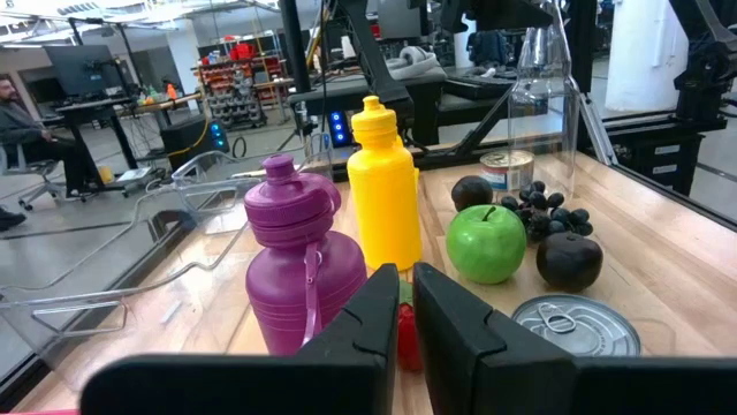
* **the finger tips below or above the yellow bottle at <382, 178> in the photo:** Below
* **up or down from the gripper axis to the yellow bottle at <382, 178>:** Down
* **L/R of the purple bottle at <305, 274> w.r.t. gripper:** Left
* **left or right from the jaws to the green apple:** Right
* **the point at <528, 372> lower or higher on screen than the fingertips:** Lower
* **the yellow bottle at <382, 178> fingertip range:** 11.1 inches
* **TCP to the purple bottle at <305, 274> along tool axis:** 3.0 inches
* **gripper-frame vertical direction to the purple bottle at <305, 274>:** Down
